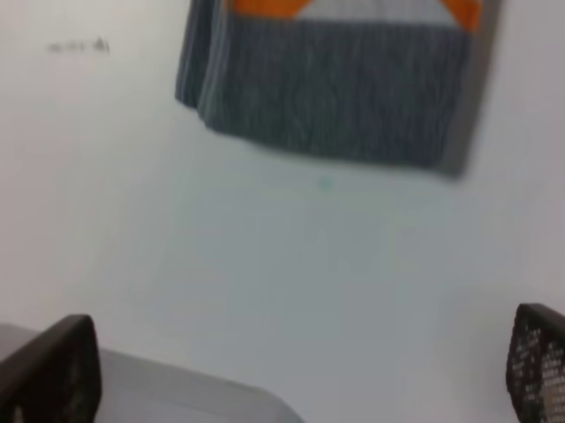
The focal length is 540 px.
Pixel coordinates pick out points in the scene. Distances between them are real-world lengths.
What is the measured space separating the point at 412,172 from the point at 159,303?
0.197m

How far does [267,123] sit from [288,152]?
1.23 inches

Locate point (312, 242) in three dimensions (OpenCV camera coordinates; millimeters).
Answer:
(18, 20, 358)

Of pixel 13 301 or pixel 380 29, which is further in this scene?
pixel 13 301

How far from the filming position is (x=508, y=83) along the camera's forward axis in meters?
0.322

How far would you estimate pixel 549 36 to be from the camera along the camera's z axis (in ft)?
1.030

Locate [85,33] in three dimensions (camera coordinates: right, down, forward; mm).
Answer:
(-130, -117, 353)

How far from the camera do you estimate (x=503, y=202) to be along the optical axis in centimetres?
33.6

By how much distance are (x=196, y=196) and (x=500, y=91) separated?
7.98 inches

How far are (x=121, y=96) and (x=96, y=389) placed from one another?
271mm

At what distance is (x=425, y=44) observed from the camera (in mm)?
294

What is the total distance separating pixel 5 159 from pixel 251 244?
0.181 metres

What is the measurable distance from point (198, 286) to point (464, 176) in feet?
0.630

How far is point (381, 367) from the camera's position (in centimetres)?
36.8

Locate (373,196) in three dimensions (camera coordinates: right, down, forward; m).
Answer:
(0.057, -0.011, 0.347)

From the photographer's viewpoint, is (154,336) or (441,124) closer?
(441,124)

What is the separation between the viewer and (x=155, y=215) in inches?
14.58

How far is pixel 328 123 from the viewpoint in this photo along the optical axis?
0.317m

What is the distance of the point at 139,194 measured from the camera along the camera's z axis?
1.211ft

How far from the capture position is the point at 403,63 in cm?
30.0
